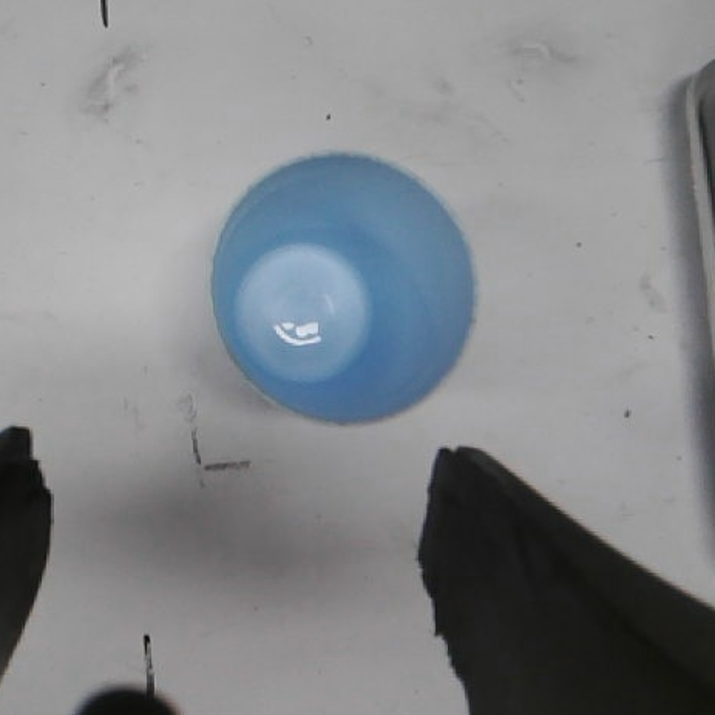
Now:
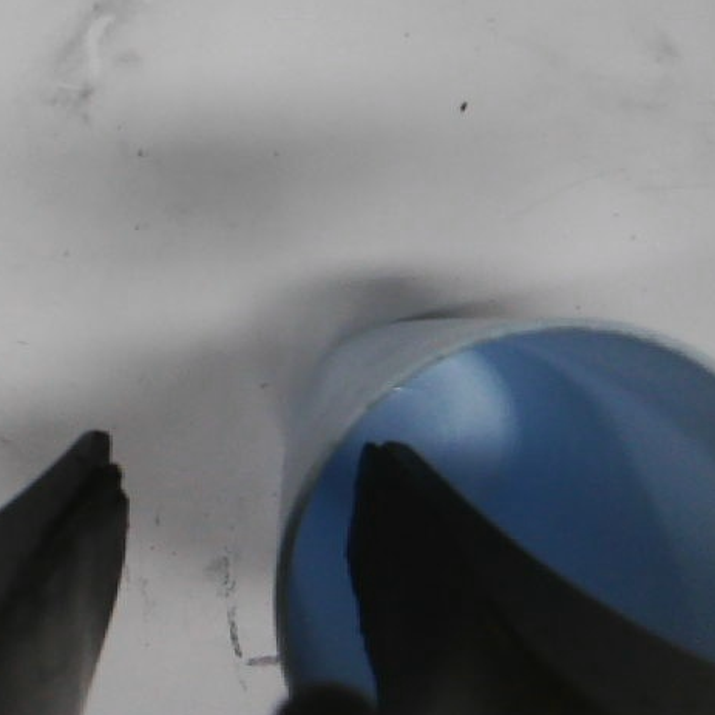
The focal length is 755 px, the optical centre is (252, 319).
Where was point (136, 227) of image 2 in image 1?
[135, 185]
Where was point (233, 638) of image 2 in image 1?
[195, 451]
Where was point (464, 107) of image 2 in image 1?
[328, 117]
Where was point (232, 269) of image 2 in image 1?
[194, 210]
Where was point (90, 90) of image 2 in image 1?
[109, 105]
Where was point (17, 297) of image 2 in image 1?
[60, 226]
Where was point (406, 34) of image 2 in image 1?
[296, 77]
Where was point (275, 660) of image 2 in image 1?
[223, 466]
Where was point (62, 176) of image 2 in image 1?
[90, 155]
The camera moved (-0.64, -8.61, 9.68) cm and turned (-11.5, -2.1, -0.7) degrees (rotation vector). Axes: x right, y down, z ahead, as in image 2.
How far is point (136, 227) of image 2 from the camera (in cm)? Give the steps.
Match in image 1: (135, 185)
Lens distortion: small
With the camera's turn undone = (135, 185) rotated by (11.5, 2.1, 0.7) degrees = (160, 20)
Parallax in y = 20 - 227 = -207 px
Pixels from centre = 20 - 319 = -299 px
Depth = (focal length * move down - pixels from centre * move ahead) / parallax = (755 * (-8.61) - (-299) * 9.68) / (-207) = (-6500.55 - (-2894.32)) / (-207) = -3606.23 / (-207) = 17.4 cm
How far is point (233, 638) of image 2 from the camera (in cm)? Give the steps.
Match in image 1: (195, 451)
Lens distortion: small
With the camera's turn undone = (195, 451) rotated by (11.5, 2.1, 0.7) degrees = (223, 297)
Parallax in y = 297 - 638 = -341 px
Pixels from centre = 297 - 319 = -22 px
Depth = (focal length * move down - pixels from centre * move ahead) / parallax = (755 * (-8.61) - (-22) * 9.68) / (-341) = (-6500.55 - (-212.96)) / (-341) = -6287.59 / (-341) = 18.4 cm
